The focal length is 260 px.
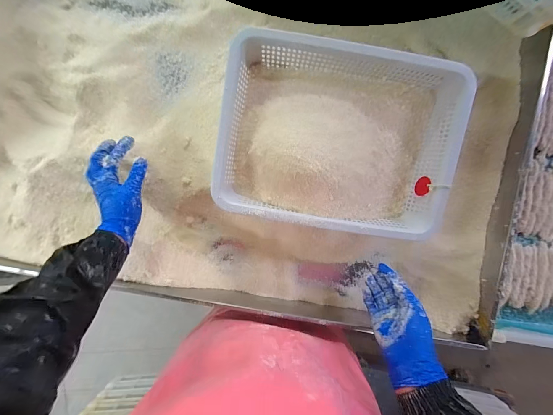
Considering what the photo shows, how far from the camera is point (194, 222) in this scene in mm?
528

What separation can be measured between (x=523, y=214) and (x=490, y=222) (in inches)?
2.97

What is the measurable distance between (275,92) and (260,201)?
0.597 feet

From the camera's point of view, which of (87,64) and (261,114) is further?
(87,64)

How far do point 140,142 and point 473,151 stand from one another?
0.626m

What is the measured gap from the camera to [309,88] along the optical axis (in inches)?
16.81

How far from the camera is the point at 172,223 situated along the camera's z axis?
515 millimetres

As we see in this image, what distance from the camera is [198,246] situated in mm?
529

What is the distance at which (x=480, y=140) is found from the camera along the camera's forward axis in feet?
1.571

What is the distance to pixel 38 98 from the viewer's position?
0.520m

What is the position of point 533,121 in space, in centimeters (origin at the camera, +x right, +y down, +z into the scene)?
(41.7, -13.9, 42.5)

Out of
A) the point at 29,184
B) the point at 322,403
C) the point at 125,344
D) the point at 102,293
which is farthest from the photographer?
the point at 125,344

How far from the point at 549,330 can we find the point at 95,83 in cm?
99.0

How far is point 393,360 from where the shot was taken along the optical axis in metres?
0.353

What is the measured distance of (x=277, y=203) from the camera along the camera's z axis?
0.438m

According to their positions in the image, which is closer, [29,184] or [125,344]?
[29,184]

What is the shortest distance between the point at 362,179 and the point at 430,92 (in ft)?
0.624

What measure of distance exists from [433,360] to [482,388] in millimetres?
1351

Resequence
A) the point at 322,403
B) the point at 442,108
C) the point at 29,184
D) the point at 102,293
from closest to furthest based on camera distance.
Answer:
the point at 322,403 < the point at 102,293 < the point at 442,108 < the point at 29,184

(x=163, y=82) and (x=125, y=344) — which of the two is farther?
(x=125, y=344)

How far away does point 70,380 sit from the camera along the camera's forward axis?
1194 mm

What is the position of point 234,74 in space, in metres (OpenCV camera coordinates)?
(-0.064, -0.200, 0.394)

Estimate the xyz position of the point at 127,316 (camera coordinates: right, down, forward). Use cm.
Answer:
(-74.7, 54.3, 130.9)
